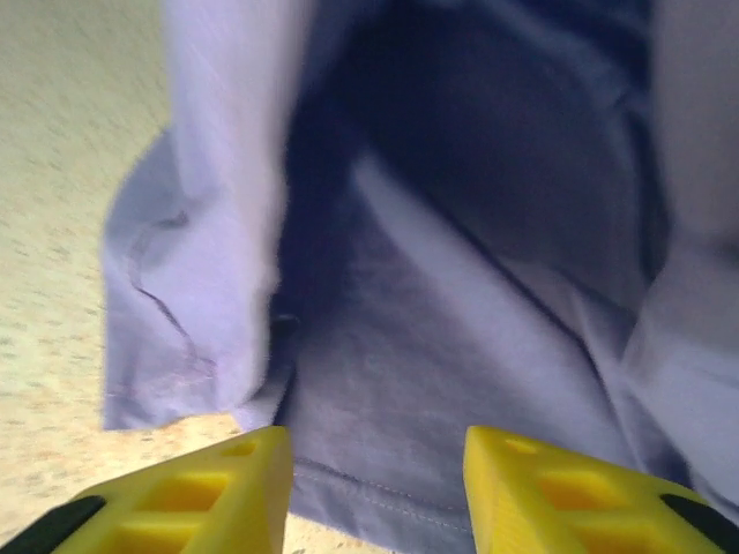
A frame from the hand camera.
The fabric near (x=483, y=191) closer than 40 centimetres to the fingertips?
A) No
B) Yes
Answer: B)
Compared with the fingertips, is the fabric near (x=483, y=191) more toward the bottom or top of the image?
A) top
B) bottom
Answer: A)
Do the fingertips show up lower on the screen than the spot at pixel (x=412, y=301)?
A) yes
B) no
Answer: A)
